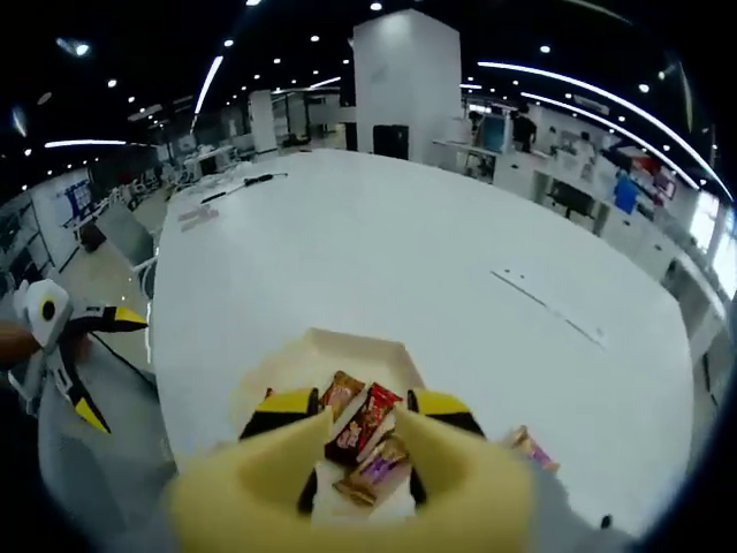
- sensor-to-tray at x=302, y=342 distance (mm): 277
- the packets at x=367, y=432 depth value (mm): 198
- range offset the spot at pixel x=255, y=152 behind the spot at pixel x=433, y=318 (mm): 4621
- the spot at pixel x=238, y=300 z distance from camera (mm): 371
